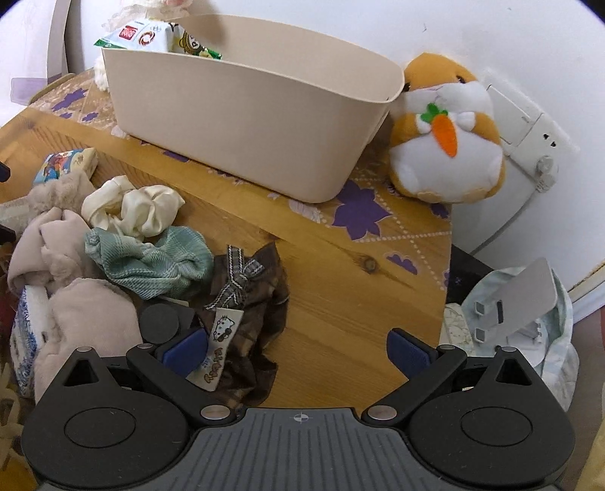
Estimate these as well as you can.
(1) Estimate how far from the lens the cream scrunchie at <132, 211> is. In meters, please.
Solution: That's 0.171 m.
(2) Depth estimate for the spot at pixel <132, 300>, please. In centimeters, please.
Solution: Close to 13.2 cm.
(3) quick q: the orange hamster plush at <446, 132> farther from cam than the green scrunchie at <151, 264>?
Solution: Yep.
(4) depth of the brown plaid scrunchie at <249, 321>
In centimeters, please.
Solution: 14.9 cm from the camera.
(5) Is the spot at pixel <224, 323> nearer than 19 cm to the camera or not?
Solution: Yep.
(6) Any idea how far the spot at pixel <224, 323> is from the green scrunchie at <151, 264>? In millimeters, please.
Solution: approx 52 mm
